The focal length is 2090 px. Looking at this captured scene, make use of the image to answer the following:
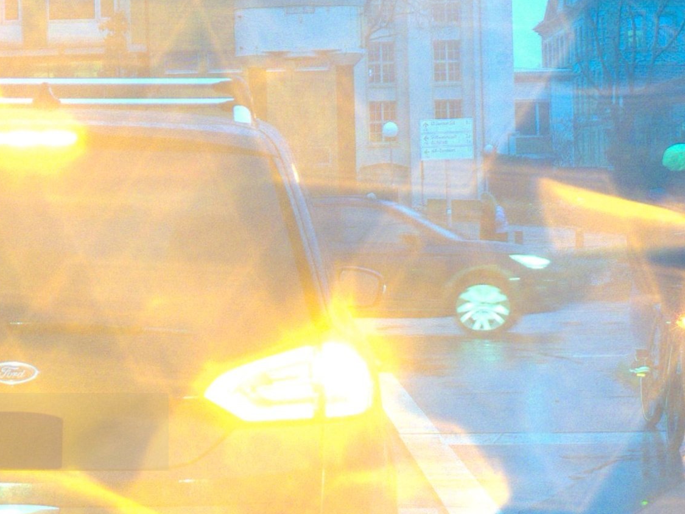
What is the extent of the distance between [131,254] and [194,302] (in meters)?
0.19

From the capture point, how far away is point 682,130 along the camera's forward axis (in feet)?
41.5

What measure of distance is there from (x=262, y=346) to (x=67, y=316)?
17.9 inches

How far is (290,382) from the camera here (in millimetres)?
4797

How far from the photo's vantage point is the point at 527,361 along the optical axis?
1265cm

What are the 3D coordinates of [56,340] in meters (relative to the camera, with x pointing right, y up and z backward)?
(-0.65, -0.19, -4.74)

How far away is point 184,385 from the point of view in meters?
4.75

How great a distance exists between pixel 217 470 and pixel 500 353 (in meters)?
8.07

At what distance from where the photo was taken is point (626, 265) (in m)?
12.6

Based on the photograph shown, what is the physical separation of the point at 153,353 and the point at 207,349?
0.45 ft

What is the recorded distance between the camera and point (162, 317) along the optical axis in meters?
4.72

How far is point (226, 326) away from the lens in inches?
187

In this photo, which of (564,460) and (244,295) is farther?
(564,460)

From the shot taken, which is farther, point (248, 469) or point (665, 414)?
point (665, 414)

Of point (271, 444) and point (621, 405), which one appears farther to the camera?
point (621, 405)

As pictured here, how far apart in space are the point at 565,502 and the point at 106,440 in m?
8.17

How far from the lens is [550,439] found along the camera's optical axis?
1271cm

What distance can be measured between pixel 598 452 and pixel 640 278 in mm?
1072

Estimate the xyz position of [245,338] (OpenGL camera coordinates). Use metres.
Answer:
(-0.22, -0.19, -4.78)

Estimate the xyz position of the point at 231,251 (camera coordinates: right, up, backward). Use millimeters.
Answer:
(-254, 12, -4754)

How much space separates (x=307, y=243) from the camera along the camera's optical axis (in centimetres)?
482
